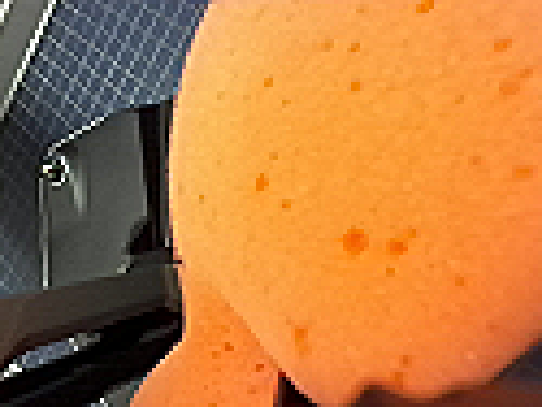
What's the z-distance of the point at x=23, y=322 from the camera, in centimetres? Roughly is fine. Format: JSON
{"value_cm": 17}

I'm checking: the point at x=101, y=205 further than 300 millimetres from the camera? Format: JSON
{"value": true}

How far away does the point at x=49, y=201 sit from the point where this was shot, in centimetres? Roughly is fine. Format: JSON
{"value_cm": 63}

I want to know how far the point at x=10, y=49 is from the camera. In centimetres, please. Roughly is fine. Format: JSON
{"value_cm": 104}

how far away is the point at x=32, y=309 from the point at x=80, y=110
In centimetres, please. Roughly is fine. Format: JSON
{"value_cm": 97}

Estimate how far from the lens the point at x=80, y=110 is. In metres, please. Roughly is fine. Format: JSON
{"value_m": 1.00}

